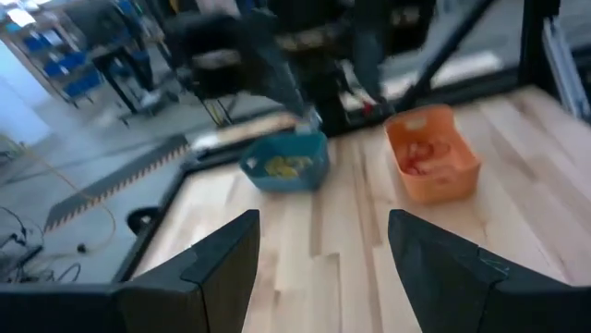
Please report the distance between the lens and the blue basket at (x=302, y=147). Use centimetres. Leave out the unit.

57.7

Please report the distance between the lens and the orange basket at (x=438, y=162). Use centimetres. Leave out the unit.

46.1

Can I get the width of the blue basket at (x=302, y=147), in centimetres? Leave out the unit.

16.6

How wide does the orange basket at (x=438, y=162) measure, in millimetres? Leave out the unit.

102

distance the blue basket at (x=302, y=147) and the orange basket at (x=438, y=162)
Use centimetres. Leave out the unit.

24.1

